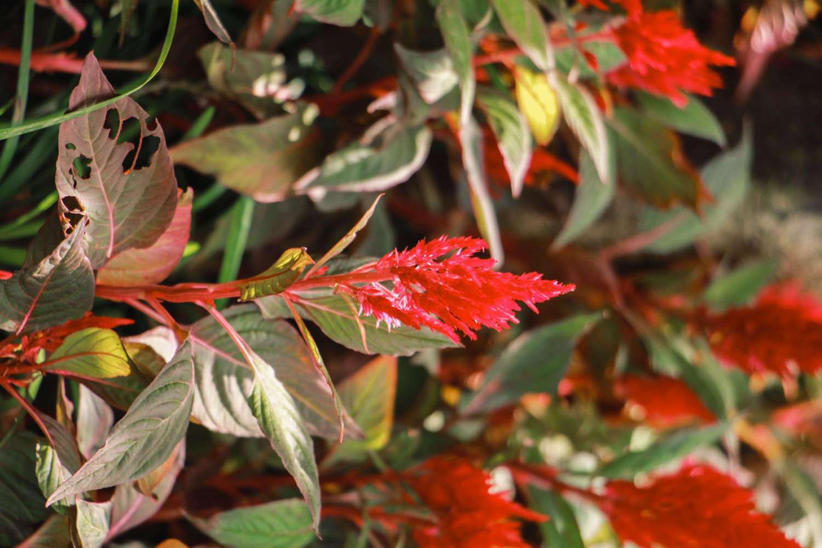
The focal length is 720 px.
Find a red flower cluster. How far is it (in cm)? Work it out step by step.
Location: (448, 288)
Edge pixels: (338, 286), (571, 290)
Span in the image = √((571 − 338)² + (290 − 286)²) = 233 px
Real span ≈ 6.8 cm
Distance from the camera = focal length × real span / span in the image = 720 × 6.8 / 233 = 21.0 cm
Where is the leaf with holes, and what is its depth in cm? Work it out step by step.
Location: (114, 170)
Edge pixels: (90, 53), (129, 247)
Span in the image = √((129 − 90)² + (247 − 53)²) = 198 px
Real span ≈ 6.3 cm
Distance from the camera = focal length × real span / span in the image = 720 × 6.3 / 198 = 22.9 cm
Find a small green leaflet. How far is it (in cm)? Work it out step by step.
Location: (276, 275)
Edge pixels: (240, 299), (307, 254)
Span in the image = √((307 − 240)² + (299 − 254)²) = 81 px
Real span ≈ 2.5 cm
Distance from the camera = focal length × real span / span in the image = 720 × 2.5 / 81 = 22.2 cm
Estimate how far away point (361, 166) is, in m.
0.317
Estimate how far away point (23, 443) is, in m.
0.248
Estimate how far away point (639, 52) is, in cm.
30.1
